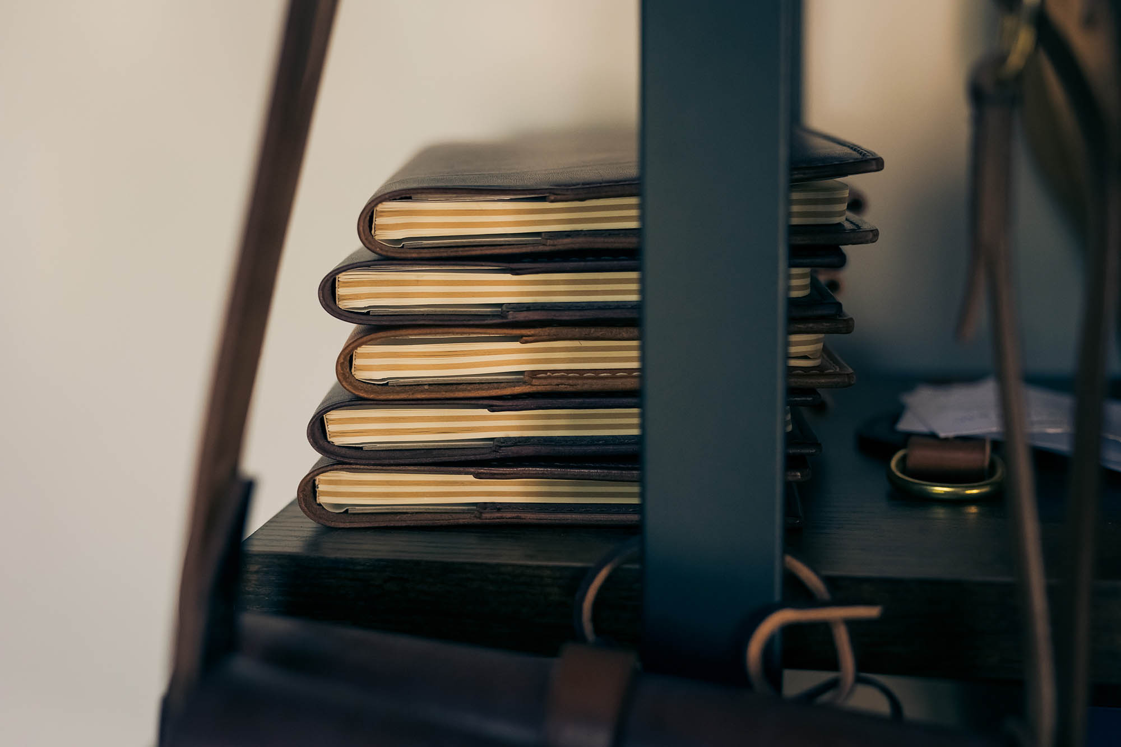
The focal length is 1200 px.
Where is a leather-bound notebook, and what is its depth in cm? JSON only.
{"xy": [568, 194], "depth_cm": 31.0}
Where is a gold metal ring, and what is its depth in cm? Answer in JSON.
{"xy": [946, 487], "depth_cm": 33.9}
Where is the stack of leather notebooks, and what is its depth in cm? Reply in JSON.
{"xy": [531, 331], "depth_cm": 32.2}
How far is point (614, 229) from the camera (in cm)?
31.8
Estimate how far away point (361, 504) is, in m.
0.335
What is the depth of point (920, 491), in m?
0.342
